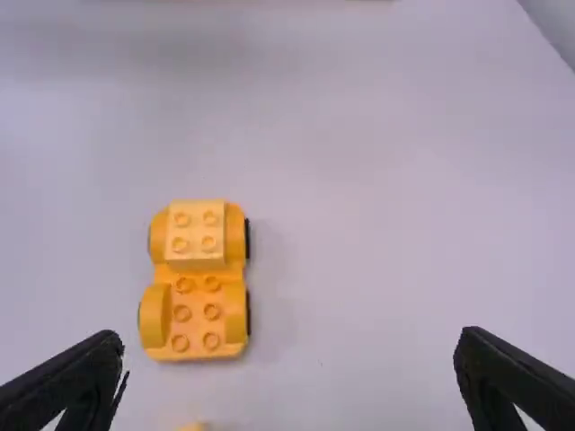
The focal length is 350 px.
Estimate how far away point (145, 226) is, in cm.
24.1
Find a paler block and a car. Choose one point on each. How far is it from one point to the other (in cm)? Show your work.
Paler block: pixel (195, 245), depth ≈ 19.4 cm
Car: pixel (199, 314), depth ≈ 19.3 cm
Gap in the image plane ≈ 3.8 cm
Depth gap = 19.4 - 19.3 = 0.1 cm
Total distance = √(gap in the image plane² + depth gap²) = √(3.8² + 0.1²) = 3.8 cm
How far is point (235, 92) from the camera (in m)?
0.313
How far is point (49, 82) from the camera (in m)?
0.301
